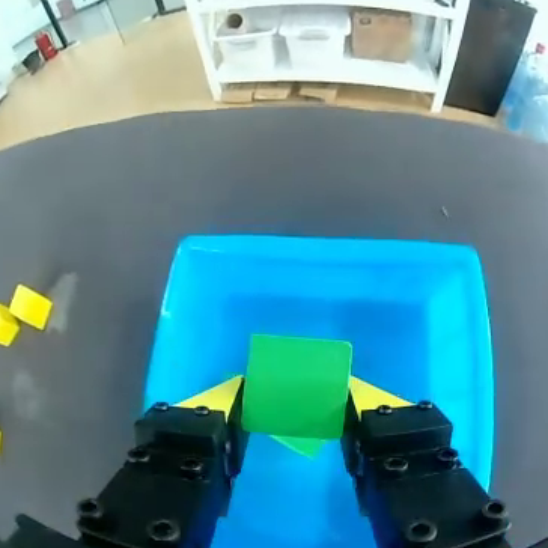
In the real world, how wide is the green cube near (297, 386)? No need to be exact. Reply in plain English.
I'd estimate 3 cm.

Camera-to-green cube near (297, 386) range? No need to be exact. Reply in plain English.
Close to 10 cm.

